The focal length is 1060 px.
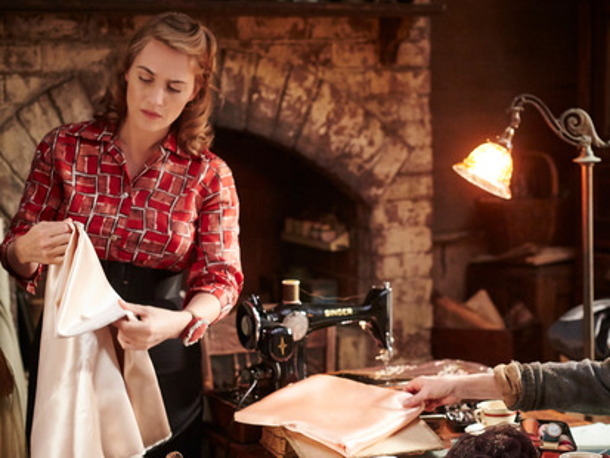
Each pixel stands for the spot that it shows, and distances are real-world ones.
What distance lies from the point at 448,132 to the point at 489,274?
0.78 m

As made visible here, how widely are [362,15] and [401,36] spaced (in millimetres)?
290

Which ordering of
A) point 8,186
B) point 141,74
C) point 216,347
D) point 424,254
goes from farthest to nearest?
point 424,254 → point 8,186 → point 216,347 → point 141,74

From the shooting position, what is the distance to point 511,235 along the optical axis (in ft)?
17.9

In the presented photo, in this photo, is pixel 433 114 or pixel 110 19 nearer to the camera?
pixel 110 19

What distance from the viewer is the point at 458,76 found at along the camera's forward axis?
5.52m

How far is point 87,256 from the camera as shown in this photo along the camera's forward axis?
7.26 feet

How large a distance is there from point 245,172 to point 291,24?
3.05 feet

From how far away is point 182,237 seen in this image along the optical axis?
254cm

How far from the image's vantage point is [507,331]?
197 inches

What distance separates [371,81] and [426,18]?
457mm

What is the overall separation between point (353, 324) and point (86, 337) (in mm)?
872

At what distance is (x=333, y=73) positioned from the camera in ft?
15.4

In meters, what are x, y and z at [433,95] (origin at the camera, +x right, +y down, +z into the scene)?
(0.67, -0.69, 5.46)

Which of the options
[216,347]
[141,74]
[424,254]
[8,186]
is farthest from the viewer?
[424,254]

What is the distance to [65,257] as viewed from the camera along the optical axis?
221 centimetres

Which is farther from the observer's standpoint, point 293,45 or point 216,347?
point 293,45

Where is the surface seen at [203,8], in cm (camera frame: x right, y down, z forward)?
(-39, -85, 409)

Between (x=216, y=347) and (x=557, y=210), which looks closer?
(x=216, y=347)

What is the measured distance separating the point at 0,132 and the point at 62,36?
0.44 m

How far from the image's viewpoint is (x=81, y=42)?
4.17 meters

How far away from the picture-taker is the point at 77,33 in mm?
4155

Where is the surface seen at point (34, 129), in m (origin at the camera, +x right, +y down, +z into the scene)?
(-1.04, -0.38, 4.12)
